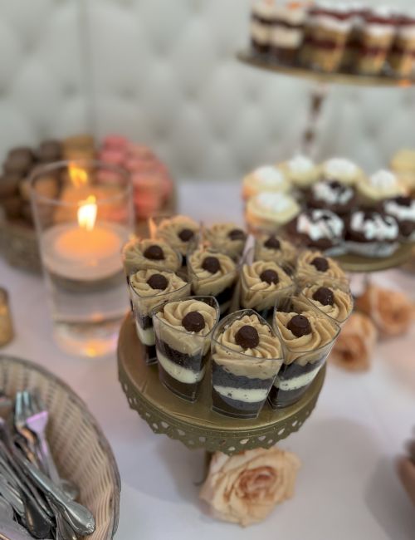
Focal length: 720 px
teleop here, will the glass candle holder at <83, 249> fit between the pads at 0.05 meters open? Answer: No
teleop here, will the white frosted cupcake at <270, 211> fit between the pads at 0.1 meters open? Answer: Yes
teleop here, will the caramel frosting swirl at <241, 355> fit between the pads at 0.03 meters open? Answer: No
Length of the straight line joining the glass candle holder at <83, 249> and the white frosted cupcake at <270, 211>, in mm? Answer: 204 millimeters
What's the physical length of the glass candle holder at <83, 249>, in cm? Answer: 20.8 centimeters
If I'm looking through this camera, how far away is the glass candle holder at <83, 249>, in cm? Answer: 74.5 centimeters
